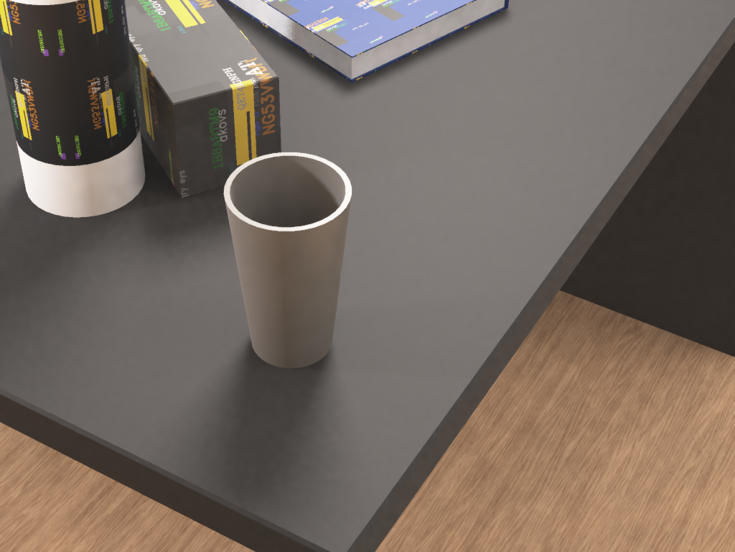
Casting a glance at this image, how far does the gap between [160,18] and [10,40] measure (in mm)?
139

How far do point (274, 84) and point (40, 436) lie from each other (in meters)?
0.258

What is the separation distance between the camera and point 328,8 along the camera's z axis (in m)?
0.972

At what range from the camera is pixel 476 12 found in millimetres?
999

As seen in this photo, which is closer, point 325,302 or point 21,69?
point 325,302

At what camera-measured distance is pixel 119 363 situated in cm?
72.7

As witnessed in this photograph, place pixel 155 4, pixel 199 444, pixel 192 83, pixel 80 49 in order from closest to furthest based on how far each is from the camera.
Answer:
pixel 199 444, pixel 80 49, pixel 192 83, pixel 155 4

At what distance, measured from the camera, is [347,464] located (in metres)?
0.676

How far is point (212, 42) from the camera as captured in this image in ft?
2.756

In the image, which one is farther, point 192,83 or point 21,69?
point 192,83

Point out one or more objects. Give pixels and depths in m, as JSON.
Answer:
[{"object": "cup", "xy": [289, 257], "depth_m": 0.662}]

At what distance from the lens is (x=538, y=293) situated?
0.779 meters

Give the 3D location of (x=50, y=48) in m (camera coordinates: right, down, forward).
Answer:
(-0.178, -0.128, 0.739)

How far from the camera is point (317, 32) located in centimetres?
94.7

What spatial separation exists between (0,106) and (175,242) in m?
0.197

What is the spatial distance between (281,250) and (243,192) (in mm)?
51

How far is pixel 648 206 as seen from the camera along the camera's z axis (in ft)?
6.043

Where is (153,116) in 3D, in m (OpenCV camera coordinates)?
(-0.136, -0.101, 0.839)
